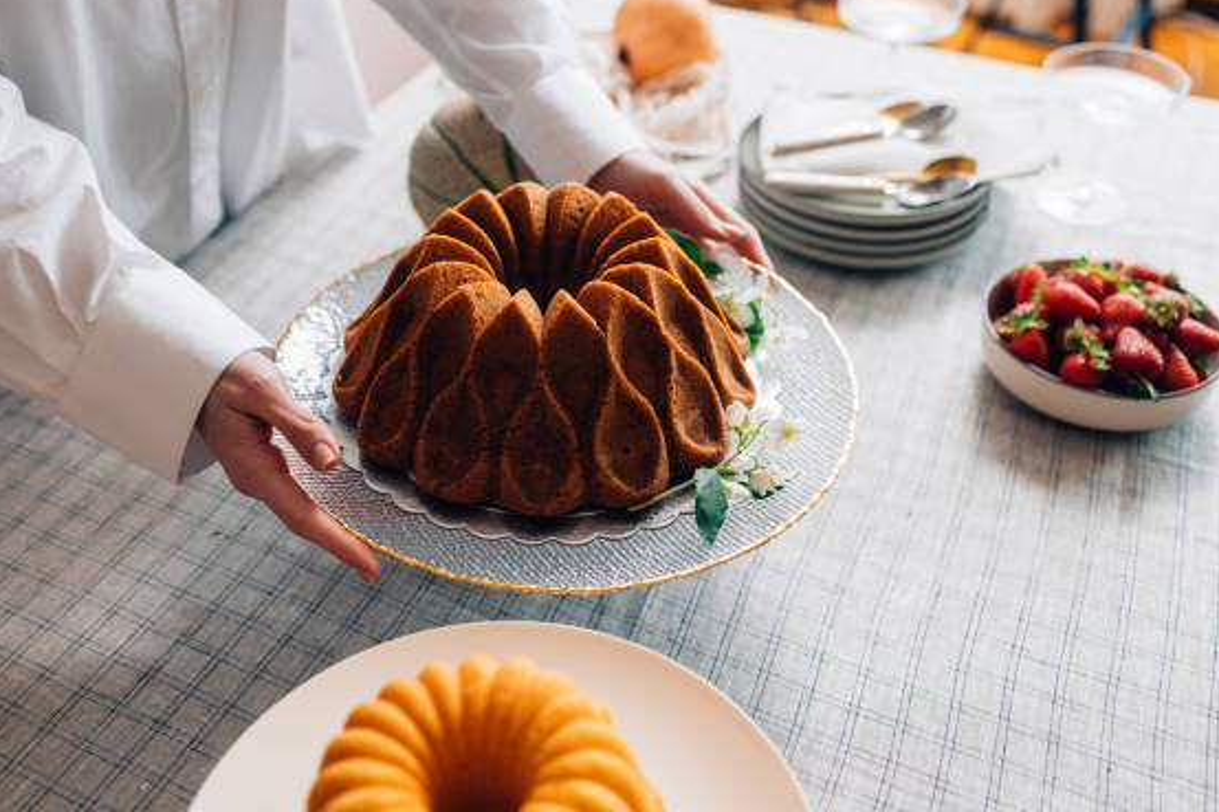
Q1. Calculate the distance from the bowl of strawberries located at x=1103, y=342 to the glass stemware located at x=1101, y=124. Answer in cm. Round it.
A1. 30 cm

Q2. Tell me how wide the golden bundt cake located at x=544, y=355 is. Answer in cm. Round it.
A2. 23 cm

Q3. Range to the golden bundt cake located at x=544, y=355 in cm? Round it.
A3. 79 cm

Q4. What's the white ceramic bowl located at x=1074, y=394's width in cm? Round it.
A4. 15 cm

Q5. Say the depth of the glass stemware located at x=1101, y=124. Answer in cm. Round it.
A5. 115 cm

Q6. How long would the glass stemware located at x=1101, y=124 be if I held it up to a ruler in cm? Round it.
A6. 15 cm

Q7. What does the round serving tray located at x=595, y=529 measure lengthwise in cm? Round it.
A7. 31 cm

